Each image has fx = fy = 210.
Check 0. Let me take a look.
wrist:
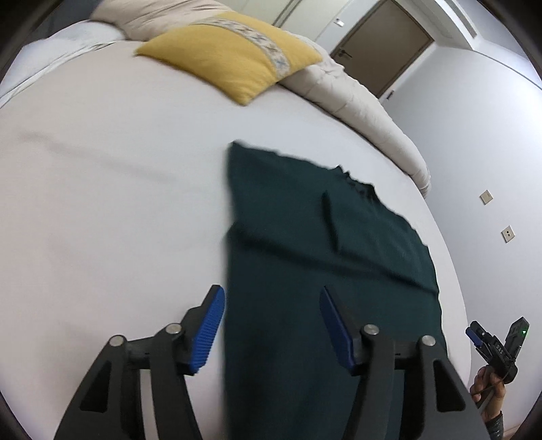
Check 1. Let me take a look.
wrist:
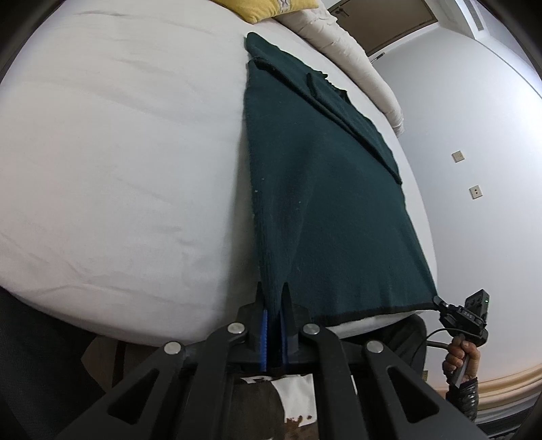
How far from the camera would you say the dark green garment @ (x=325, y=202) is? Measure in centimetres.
Approx. 19.3 centimetres.
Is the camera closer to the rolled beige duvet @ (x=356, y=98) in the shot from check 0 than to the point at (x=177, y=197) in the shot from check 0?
No.
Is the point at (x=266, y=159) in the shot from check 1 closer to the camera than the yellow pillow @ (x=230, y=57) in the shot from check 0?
Yes.
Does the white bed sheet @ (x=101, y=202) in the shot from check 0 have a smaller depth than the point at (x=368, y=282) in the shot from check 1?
Yes.
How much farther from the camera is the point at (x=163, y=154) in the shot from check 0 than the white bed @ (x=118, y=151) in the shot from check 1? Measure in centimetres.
10.3 centimetres.
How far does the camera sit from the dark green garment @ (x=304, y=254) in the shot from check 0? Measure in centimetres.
Approx. 20.6 centimetres.
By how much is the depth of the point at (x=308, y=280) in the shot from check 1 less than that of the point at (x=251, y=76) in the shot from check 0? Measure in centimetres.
20.1 centimetres.
